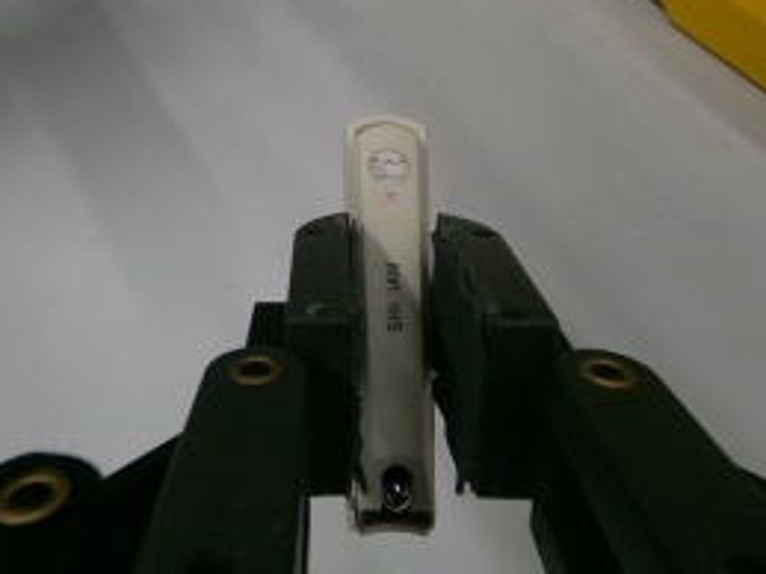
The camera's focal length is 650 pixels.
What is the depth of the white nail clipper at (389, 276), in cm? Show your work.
Real span ≈ 5.6 cm
Edge pixels: (386, 116), (394, 527)
Span in the image = √((394 - 386)² + (527 - 116)²) = 411 px
Depth = focal length · real span / span in the image = 650 · 5.6 / 411 = 8.9 cm
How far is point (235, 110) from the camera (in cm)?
24.9
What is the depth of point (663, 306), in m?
0.189
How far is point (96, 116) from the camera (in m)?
0.257
